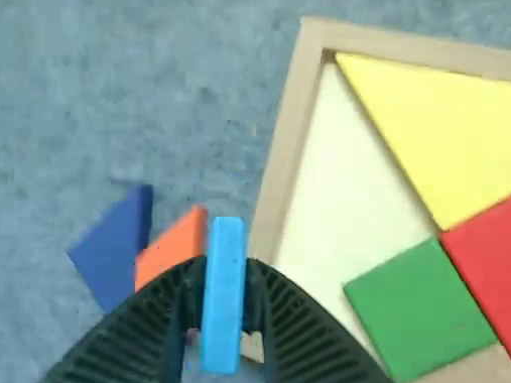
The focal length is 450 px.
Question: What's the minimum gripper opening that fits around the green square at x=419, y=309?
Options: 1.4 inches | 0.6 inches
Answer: 1.4 inches

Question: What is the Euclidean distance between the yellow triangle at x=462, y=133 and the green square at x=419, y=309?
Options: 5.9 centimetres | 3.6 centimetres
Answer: 5.9 centimetres

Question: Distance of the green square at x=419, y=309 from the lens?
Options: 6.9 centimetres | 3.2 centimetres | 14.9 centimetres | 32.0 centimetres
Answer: 14.9 centimetres

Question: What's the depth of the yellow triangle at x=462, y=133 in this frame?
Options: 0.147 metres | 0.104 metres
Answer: 0.147 metres

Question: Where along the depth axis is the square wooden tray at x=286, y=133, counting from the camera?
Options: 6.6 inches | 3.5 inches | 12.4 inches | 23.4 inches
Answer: 6.6 inches

